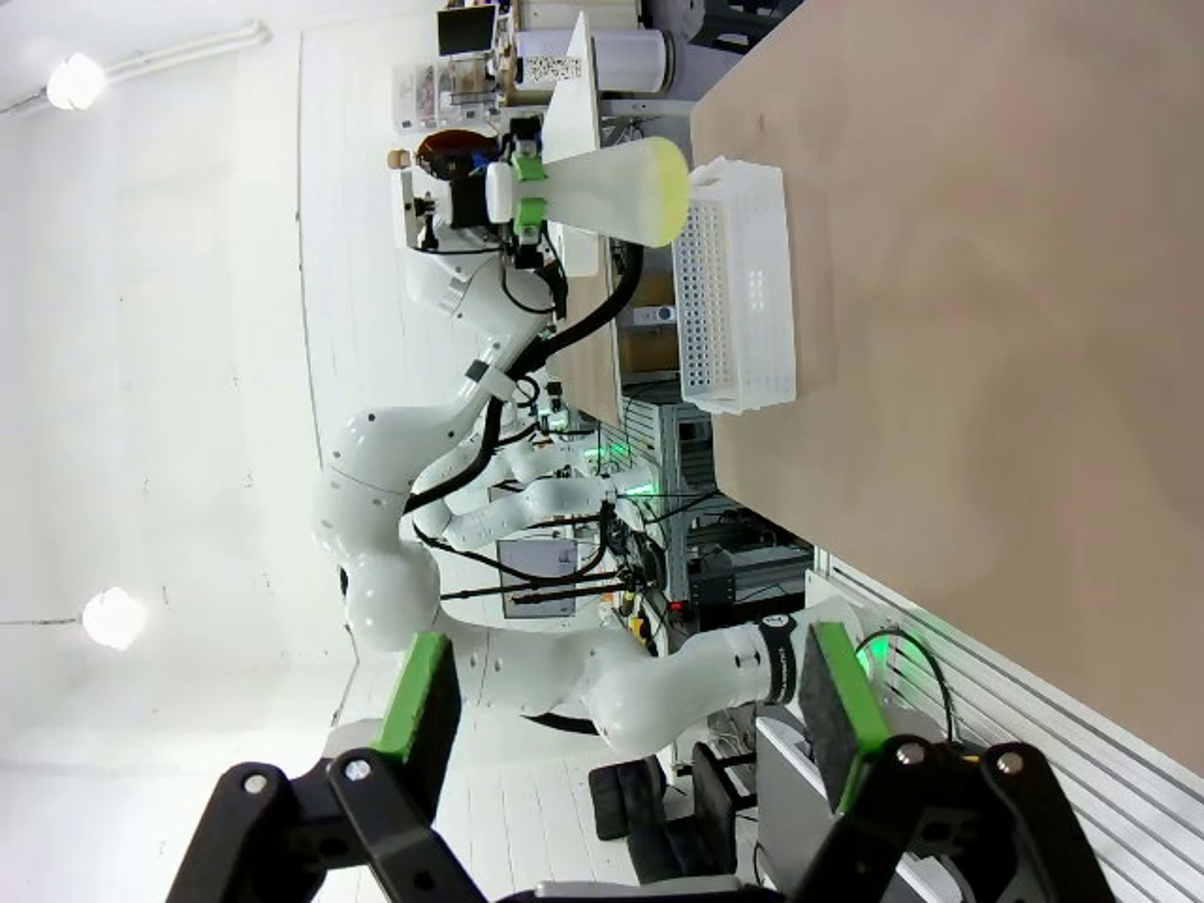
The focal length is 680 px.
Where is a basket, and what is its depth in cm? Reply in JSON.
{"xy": [712, 264], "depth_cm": 89.9}
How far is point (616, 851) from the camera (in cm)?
303.3
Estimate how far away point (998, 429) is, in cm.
43.5
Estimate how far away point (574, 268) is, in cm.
183.1
